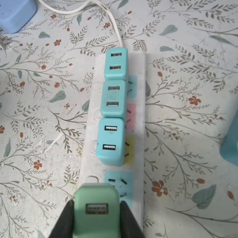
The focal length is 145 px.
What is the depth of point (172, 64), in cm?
23.5
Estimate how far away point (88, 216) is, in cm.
7.6
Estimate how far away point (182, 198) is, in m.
0.176
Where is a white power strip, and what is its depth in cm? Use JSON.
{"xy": [90, 138], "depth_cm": 19.3}
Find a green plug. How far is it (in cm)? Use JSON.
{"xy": [96, 228], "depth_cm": 7.5}
